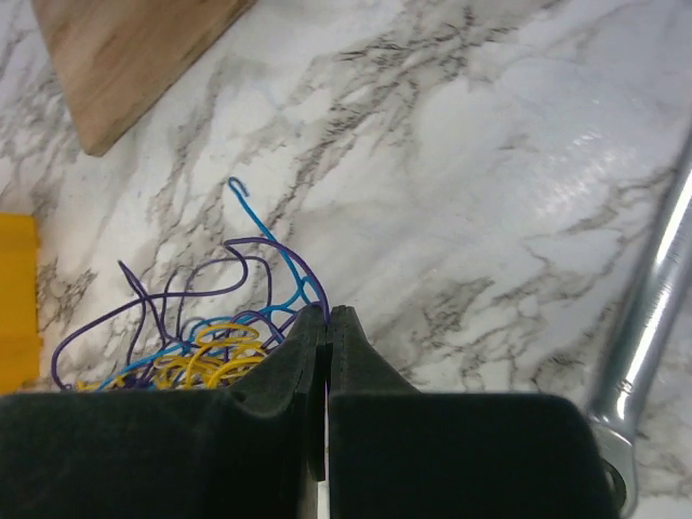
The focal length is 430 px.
What is the distance between the camera and the surface at <181, 161>, in cm?
Answer: 30.2
How distant is the surface at <49, 214> from the surface at <95, 294>, in cm?
Answer: 9.6
Taking the surface at <616, 302> as the reference, how far behind it is the surface at <49, 214> in depth, in cm?
Answer: 18.9
Camera distance of the surface at <315, 201>, in cm?
Answer: 25.3
how far away is the surface at <216, 36> from the camera in this shot
(in cm)
Answer: 28.3
please estimate depth for the surface at <130, 287>
(in cm)
Answer: 32.5
Roughly how far is the surface at <181, 161> from the surface at <216, 36> in the actual scene, in cm?
Answer: 8.8
